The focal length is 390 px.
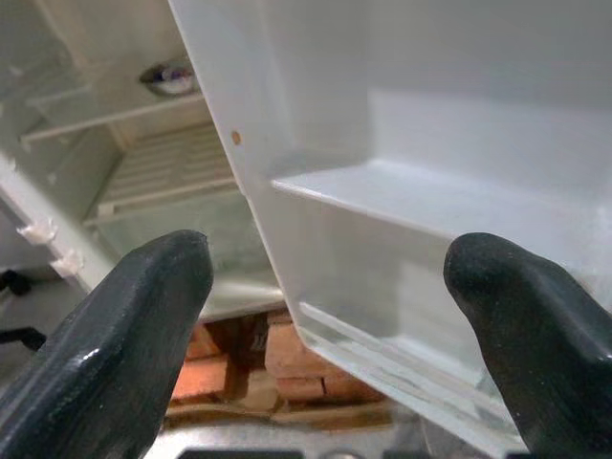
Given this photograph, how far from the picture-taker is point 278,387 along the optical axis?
0.836m

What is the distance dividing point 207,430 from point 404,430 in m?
0.445

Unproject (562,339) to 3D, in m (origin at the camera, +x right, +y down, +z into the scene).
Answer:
(0.041, 0.018, 0.063)

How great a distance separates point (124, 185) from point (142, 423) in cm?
78.8

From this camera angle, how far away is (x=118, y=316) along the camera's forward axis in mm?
62

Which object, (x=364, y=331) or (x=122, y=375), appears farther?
(x=364, y=331)

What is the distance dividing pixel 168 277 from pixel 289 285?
499 mm

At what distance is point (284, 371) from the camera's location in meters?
0.799

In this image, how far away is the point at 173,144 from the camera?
852mm

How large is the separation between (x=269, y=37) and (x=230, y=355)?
79.5cm

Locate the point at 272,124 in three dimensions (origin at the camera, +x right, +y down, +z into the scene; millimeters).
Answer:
(-41, -116, 426)

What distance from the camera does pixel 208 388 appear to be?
897 millimetres

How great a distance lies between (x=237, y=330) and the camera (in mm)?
1047

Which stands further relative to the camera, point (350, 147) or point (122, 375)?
point (350, 147)

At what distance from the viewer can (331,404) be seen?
0.853m

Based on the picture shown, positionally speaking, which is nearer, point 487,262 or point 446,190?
point 487,262

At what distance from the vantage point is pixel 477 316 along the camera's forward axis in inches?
3.64

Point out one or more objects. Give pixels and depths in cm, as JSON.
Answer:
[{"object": "dark bowl", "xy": [172, 76], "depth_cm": 60.2}]
